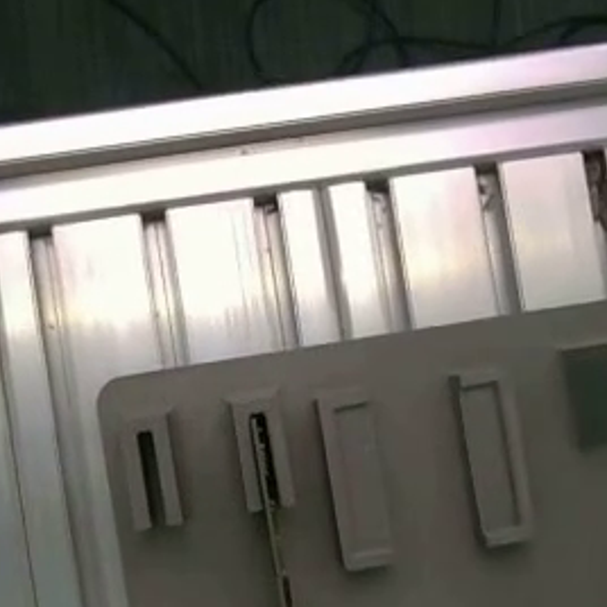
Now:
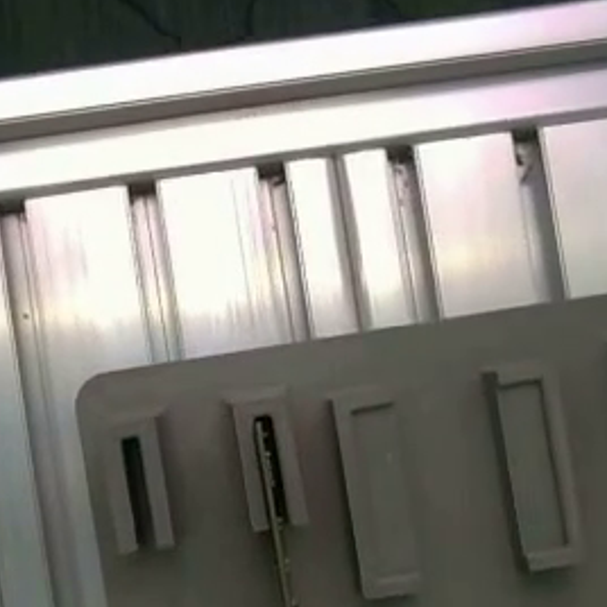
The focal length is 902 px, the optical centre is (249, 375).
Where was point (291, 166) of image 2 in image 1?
[282, 196]
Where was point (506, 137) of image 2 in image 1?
[469, 170]
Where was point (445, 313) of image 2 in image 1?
[416, 325]
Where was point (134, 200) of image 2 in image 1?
[147, 226]
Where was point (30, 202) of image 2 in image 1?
[56, 228]
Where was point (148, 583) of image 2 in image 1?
[159, 556]
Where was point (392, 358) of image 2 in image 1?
[370, 364]
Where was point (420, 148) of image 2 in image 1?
[394, 180]
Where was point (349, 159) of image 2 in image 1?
[333, 190]
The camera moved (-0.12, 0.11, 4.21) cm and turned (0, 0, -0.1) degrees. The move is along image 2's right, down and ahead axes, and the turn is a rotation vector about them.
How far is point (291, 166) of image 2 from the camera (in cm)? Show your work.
Same point in image 1: (282, 196)
Lens distortion: small
Without the rotation = (282, 196) rotated by (0, 0, 0.1) degrees = (282, 196)
Shift in y = 196 − 166 = 30 px
Pixels from centre = 196 − 375 = -179 px
Depth = (focal length × move down − pixels from centre × move ahead) ÷ shift = (902 × 0.11 − (-179) × 4.21) ÷ 30 = (99.22 − (-753.59)) ÷ 30 = 852.81 ÷ 30 = 28.4 cm
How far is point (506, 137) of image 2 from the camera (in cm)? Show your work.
Same point in image 1: (469, 170)
Lens distortion: small
Without the rotation = (469, 170) rotated by (0, 0, 0.1) degrees = (469, 170)
Shift in x = 469 − 506 = -37 px
Pixels from centre = 469 − 249 = 220 px
Depth = (focal length × move right − pixels from centre × move ahead) ÷ shift = (902 × (-0.12) − 220 × 4.21) ÷ (-37) = (-108.24 − 926.2) ÷ (-37) = -1034.44 ÷ (-37) = 28.0 cm
